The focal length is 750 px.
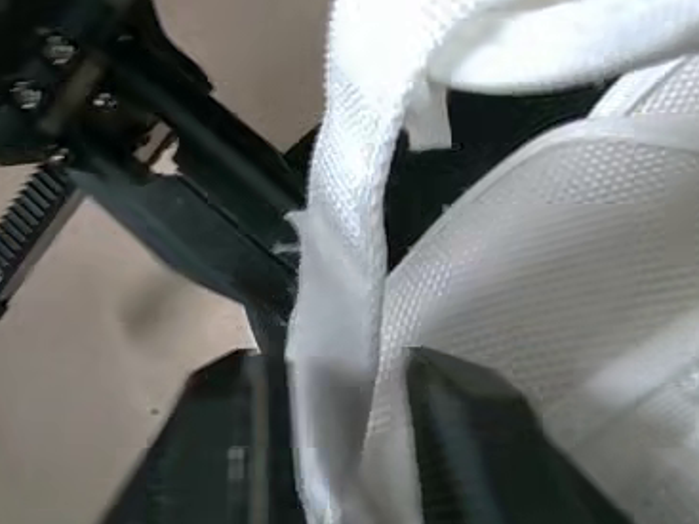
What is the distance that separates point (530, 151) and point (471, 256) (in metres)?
0.019

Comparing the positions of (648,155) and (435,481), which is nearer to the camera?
(435,481)

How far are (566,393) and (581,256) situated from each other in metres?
0.020

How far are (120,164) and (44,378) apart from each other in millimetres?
87

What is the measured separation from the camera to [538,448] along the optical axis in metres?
0.075

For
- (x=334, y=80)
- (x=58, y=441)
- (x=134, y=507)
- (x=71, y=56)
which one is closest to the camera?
(x=134, y=507)

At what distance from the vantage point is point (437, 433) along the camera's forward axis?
7.8 cm

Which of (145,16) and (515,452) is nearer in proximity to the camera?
(515,452)

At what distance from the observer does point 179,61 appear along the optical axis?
0.498 feet

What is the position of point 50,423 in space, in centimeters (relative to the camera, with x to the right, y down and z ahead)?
(-8.1, 4.4, 19.3)

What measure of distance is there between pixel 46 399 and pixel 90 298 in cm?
3.0

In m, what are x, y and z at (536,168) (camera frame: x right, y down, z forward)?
(0.028, -0.014, 0.118)

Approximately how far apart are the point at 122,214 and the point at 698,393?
10.2cm

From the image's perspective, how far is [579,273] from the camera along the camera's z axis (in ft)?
0.363

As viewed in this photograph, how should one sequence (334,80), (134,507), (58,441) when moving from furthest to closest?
(58,441), (334,80), (134,507)

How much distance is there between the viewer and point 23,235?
0.166 metres

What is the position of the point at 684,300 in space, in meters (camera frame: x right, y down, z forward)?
(0.045, 0.005, 0.105)

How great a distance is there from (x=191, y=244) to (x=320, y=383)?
5.9 centimetres

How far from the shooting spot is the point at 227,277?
138 mm

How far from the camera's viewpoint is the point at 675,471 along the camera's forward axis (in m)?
0.107

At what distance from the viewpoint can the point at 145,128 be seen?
0.479 ft

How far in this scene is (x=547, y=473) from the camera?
72 mm
